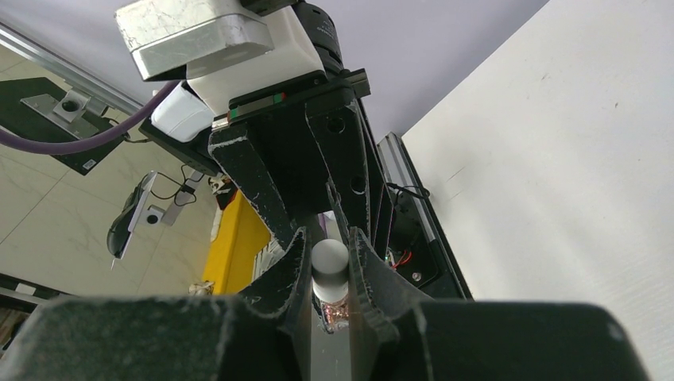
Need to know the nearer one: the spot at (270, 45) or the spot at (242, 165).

spot at (270, 45)

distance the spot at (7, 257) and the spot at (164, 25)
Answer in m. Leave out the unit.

2.58

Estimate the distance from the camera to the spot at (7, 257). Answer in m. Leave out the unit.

1.91

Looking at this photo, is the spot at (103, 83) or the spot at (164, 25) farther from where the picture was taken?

spot at (103, 83)

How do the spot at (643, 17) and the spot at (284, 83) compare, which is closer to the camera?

spot at (284, 83)

